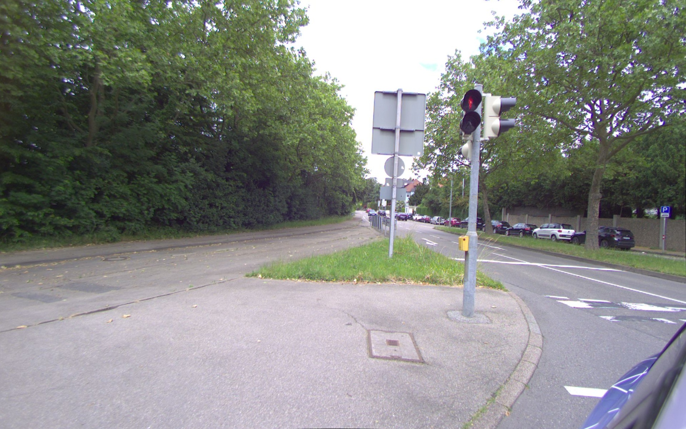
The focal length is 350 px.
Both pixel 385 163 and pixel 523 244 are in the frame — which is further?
pixel 523 244

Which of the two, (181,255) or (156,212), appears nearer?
(181,255)

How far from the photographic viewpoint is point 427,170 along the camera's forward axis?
100ft

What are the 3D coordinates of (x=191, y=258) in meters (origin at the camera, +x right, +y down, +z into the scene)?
(-4.62, 1.44, 11.12)

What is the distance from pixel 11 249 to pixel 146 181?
16.6 feet

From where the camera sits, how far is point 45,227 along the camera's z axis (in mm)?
12066

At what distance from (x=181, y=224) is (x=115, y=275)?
9310mm

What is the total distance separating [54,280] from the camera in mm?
7899

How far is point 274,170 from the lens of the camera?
21.1 meters

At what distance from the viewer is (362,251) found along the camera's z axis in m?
10.5

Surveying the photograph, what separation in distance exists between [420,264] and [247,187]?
600 inches

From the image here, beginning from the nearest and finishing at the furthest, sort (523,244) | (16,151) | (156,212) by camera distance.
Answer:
(16,151), (156,212), (523,244)

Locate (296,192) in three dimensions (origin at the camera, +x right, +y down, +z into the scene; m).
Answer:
(-3.68, -1.47, 31.13)

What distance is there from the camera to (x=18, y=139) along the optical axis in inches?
515

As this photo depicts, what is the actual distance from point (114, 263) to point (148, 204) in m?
6.07

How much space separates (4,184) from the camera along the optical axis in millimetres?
12051

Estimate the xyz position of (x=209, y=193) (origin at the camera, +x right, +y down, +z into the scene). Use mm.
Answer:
(-6670, -848, 18289)

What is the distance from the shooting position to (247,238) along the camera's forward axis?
1785 cm

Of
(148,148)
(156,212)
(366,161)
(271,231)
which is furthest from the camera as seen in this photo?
(366,161)

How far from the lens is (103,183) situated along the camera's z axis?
13.6m

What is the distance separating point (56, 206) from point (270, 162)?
10.6 metres

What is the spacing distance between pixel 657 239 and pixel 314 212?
27772 millimetres

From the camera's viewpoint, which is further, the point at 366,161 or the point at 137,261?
the point at 366,161
